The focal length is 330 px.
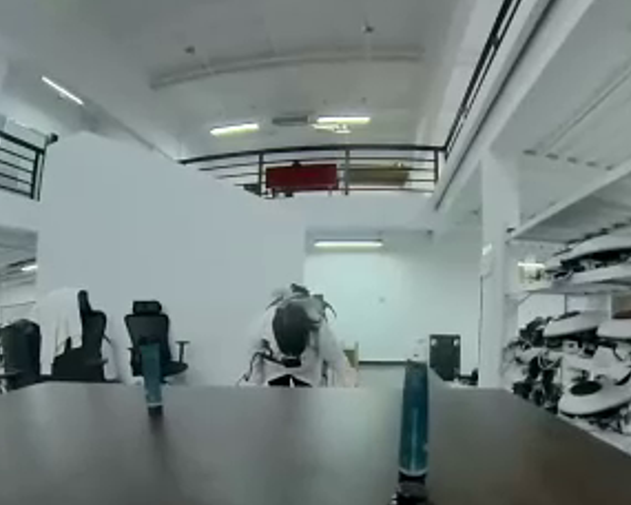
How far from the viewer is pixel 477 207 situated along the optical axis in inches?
173.64

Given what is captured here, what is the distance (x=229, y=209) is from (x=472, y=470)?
4.090 metres

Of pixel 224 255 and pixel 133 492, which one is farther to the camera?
pixel 224 255

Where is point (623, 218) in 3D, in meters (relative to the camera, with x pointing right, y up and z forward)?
(1.803, 0.368, 1.612)

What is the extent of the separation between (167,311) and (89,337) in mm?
1870

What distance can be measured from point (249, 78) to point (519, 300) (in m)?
6.996

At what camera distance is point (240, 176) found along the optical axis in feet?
20.541

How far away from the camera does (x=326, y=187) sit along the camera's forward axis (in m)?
5.762

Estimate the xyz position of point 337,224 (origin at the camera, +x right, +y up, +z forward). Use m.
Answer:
(0.335, 0.431, 5.382)

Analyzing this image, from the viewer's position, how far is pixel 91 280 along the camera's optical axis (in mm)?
4062

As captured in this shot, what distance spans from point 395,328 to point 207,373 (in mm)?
3488

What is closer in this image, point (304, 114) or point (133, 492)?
point (133, 492)

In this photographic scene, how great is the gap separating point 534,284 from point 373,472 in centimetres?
203.5

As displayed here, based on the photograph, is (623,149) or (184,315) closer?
(623,149)

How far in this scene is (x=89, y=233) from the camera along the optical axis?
13.805 ft

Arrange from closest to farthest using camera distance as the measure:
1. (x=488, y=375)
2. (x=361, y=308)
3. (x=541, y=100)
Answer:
1. (x=541, y=100)
2. (x=488, y=375)
3. (x=361, y=308)

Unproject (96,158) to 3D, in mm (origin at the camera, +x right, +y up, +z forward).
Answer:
(-2882, 1399, 4436)

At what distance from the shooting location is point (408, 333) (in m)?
5.833

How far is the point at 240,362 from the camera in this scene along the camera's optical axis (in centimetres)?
369.3

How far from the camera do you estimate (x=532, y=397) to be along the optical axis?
67.07 inches

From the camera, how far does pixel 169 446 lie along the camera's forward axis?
33.6cm

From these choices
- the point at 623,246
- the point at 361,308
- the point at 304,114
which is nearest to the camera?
the point at 623,246

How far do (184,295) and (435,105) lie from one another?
5690mm
